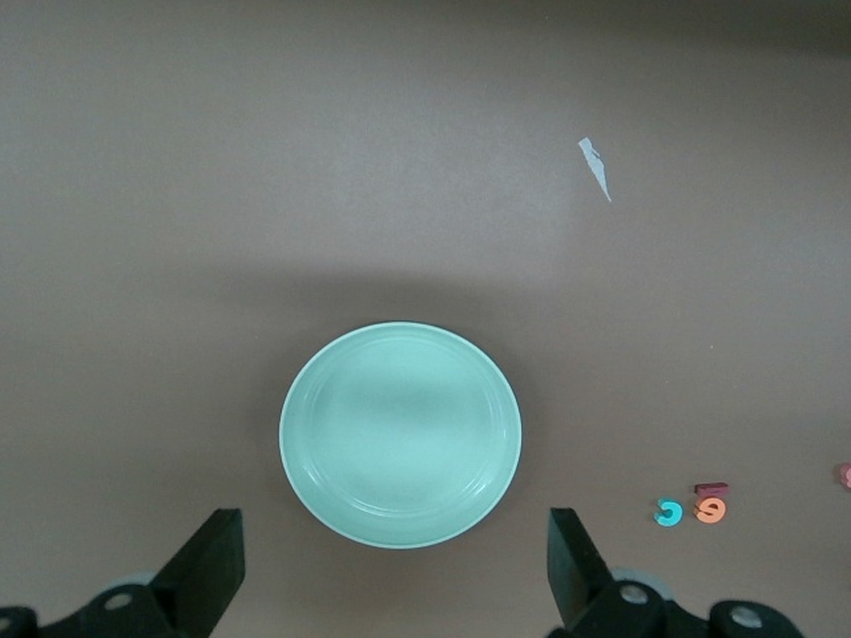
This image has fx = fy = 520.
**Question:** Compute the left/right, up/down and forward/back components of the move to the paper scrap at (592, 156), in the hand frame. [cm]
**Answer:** 14.0 cm right / 17.5 cm up / 26.4 cm forward

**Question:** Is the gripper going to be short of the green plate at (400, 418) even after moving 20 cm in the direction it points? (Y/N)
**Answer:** Y

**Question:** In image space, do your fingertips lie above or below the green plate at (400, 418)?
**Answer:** below

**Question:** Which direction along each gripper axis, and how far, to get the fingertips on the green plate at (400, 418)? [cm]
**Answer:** 1.5 cm left / 4.2 cm down / 27.5 cm forward

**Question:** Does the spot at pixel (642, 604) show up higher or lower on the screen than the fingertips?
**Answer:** lower

